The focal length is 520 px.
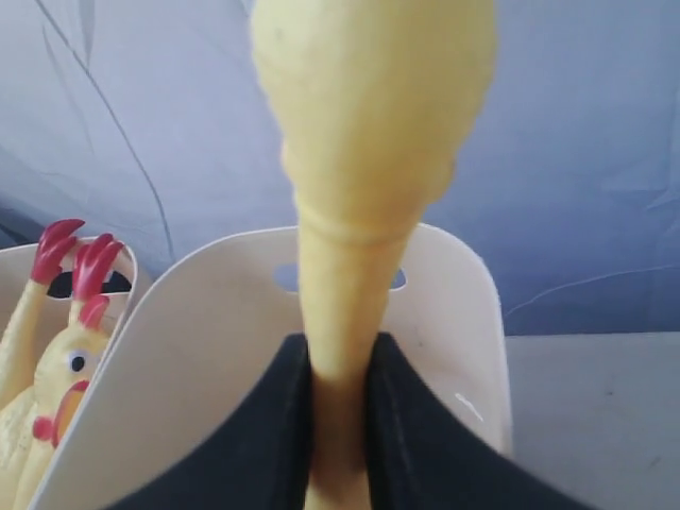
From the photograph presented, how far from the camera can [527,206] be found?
1.398ft

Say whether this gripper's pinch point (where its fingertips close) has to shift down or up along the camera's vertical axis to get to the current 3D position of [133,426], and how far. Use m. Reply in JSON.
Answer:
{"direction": "down", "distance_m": 0.058}

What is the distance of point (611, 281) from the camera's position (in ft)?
1.564

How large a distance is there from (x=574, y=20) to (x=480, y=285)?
0.608 ft

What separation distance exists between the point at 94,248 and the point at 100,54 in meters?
0.179

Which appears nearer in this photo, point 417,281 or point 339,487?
point 339,487

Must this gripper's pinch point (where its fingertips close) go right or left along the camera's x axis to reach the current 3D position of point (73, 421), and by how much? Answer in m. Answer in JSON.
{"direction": "left", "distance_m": 0.112}

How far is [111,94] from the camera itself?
43.2 centimetres

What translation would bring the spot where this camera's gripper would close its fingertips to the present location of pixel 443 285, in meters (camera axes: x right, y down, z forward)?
(0.050, -0.007, 0.126)

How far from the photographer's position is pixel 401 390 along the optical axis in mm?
89

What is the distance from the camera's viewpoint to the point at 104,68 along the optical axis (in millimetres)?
412

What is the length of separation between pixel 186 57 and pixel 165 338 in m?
0.217

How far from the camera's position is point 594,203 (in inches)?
16.03

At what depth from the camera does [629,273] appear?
46.2cm

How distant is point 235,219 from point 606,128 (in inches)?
13.51

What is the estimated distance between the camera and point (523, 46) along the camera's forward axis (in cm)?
32.1

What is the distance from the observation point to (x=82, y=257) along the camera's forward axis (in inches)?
12.01

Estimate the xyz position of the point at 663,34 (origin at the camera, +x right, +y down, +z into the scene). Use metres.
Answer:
(0.183, -0.111, 0.297)

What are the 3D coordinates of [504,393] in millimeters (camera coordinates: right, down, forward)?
(56, 55, 179)

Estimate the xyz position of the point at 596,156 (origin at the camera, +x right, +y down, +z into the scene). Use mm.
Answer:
(182, -54, 372)

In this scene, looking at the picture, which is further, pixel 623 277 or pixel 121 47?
pixel 623 277

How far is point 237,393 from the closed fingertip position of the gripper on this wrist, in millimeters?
204

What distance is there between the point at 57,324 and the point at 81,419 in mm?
134

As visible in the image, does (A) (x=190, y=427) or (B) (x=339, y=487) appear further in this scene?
(A) (x=190, y=427)

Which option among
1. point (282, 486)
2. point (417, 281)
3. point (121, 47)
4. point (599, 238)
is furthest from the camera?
point (599, 238)

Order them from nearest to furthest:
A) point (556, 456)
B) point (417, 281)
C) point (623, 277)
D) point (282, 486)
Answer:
point (282, 486) → point (417, 281) → point (556, 456) → point (623, 277)

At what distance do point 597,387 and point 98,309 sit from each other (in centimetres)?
28.2
